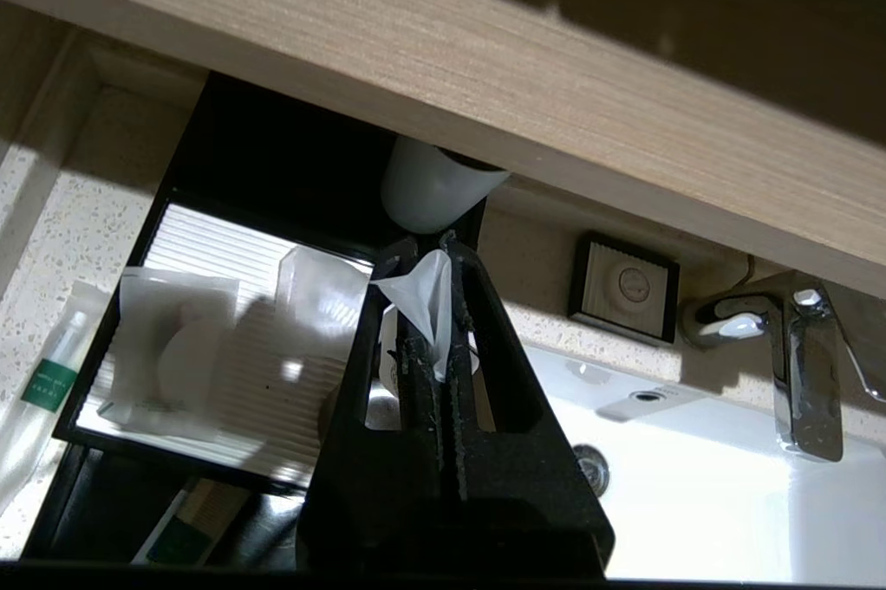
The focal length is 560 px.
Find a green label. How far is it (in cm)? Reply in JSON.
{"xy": [54, 379], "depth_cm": 36.2}
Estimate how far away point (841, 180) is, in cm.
19.1
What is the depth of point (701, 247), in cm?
47.9
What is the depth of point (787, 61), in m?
0.20
